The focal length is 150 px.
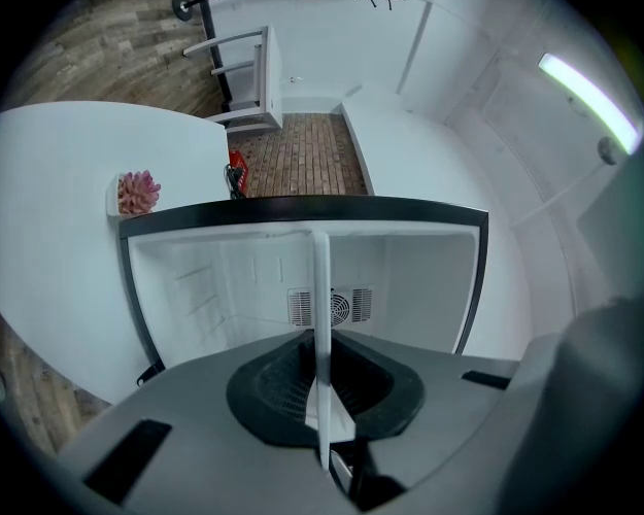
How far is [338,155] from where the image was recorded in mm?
1222

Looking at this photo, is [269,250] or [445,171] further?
[445,171]

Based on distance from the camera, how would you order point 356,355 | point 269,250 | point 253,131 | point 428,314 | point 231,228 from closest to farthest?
1. point 356,355
2. point 231,228
3. point 428,314
4. point 269,250
5. point 253,131

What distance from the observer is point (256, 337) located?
345 millimetres

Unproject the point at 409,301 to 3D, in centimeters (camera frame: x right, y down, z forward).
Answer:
(16.0, 8.0, 25.8)

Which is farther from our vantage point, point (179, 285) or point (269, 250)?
point (269, 250)

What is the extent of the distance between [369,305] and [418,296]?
0.148 metres

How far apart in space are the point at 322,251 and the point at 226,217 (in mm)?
87

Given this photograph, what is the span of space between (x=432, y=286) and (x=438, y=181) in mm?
1326

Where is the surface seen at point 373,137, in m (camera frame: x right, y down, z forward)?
(0.462, -1.071, 1.146)

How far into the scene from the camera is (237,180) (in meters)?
0.426

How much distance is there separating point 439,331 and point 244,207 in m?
0.283

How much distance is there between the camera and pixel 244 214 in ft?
0.375

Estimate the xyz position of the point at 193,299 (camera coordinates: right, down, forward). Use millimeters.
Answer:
(-201, 66, 198)

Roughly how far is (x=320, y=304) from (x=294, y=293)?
26.7 centimetres

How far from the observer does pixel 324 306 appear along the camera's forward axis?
8.8 cm

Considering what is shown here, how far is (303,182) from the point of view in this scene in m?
1.067

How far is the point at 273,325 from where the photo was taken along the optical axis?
1.143 feet

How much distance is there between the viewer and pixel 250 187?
1004mm

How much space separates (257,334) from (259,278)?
146 mm

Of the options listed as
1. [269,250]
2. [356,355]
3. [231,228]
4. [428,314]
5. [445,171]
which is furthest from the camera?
[445,171]

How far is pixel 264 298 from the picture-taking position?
0.335 metres
